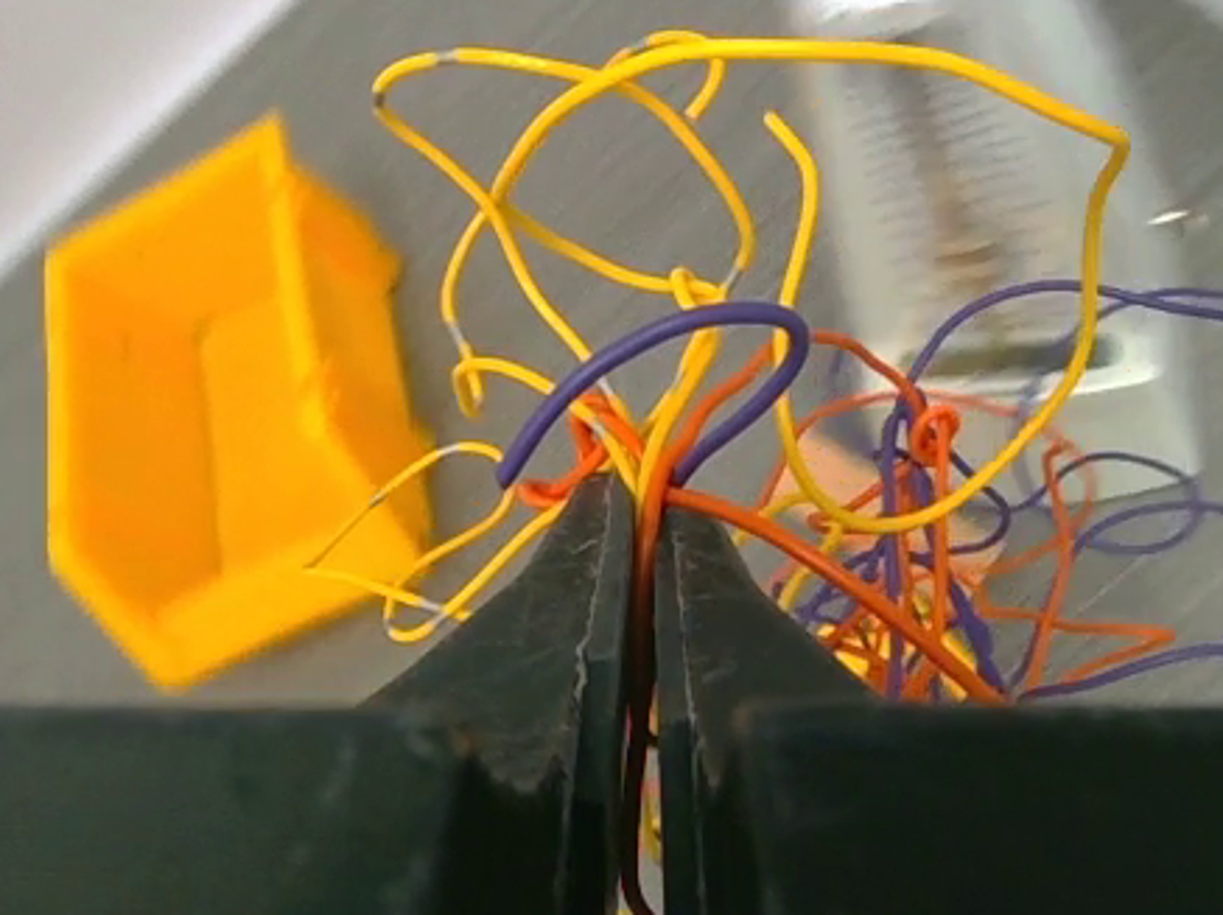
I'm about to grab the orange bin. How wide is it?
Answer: Around 13.9 cm, I'd say.
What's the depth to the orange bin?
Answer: The depth is 49.9 cm.
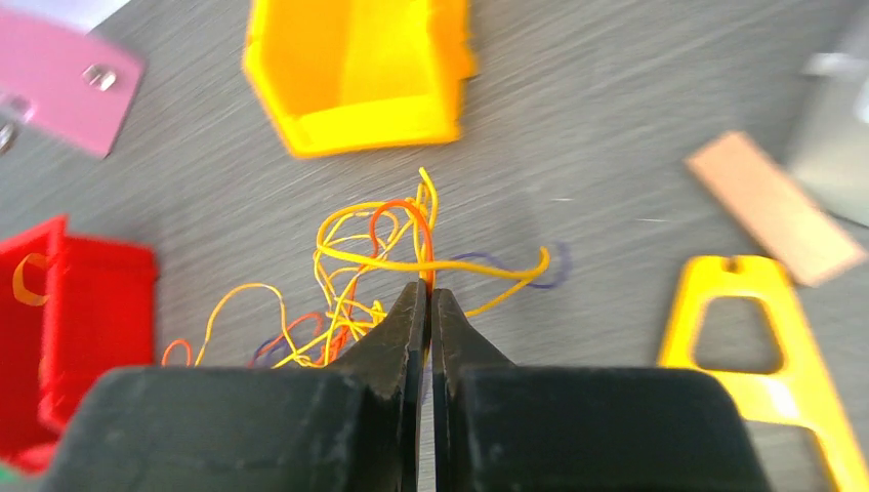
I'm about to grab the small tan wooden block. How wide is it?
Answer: Around 2.8 cm, I'd say.
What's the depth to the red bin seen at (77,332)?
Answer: The depth is 31.0 cm.
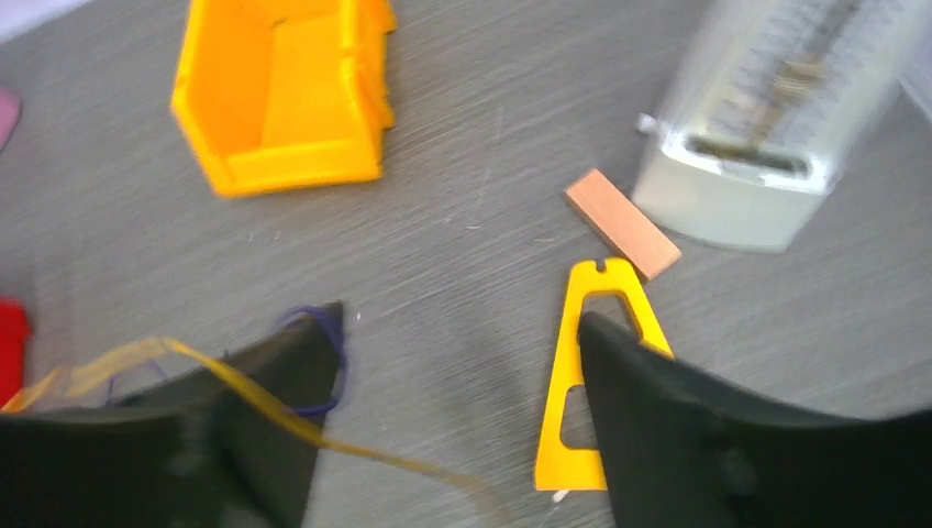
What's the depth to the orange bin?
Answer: The depth is 37.5 cm.
